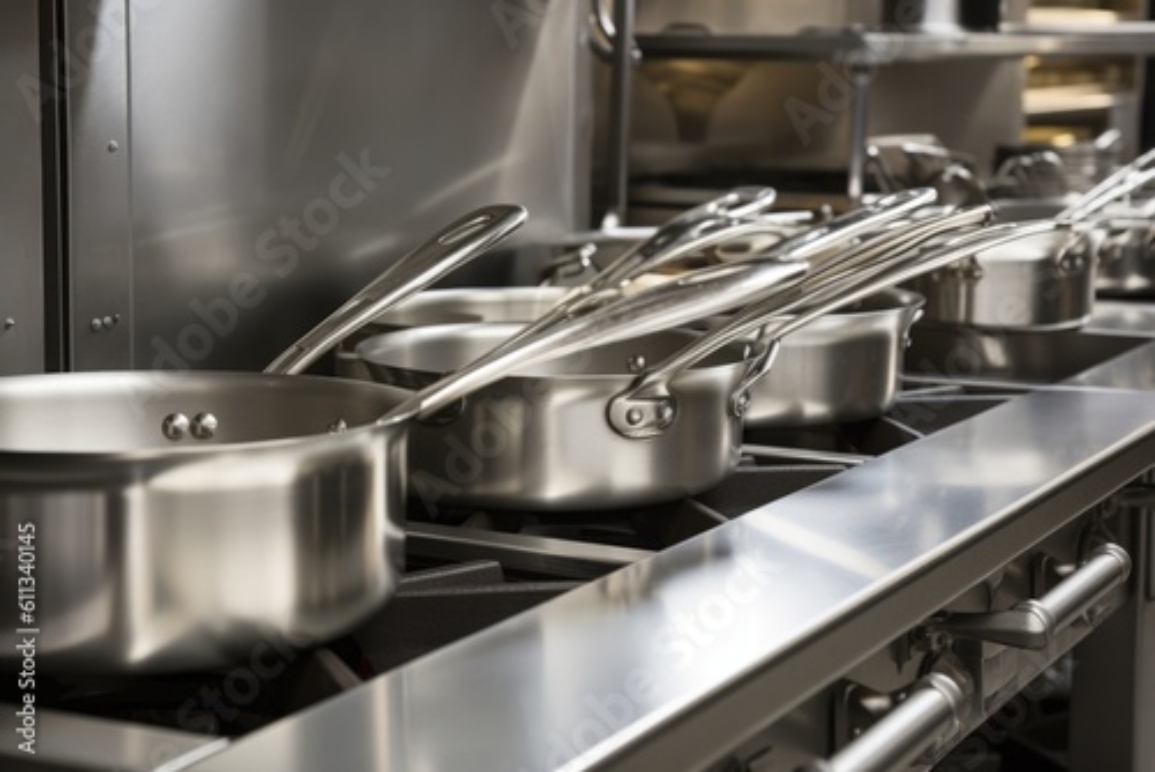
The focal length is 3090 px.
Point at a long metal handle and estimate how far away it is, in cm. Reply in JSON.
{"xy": [613, 324], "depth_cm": 166.9}
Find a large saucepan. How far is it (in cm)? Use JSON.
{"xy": [601, 410], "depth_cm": 171.6}
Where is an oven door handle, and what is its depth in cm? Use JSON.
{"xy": [1045, 609], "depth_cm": 177.6}
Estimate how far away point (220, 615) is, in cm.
142.0
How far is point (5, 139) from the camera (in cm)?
174.3
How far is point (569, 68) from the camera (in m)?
2.399
